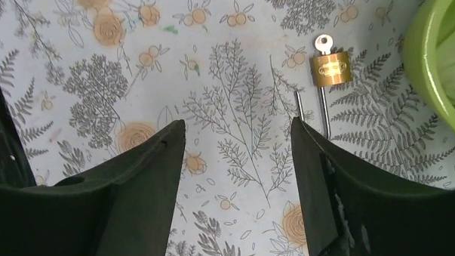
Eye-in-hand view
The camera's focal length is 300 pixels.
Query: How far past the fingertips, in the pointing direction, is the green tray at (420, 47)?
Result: 5.5 cm
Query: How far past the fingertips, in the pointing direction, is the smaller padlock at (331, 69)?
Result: 8.9 cm
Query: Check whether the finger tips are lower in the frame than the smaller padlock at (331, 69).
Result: Yes
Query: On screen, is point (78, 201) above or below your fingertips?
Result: Below
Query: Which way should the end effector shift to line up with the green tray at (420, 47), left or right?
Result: Right
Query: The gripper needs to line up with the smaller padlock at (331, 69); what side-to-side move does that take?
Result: 7.6 cm to the right
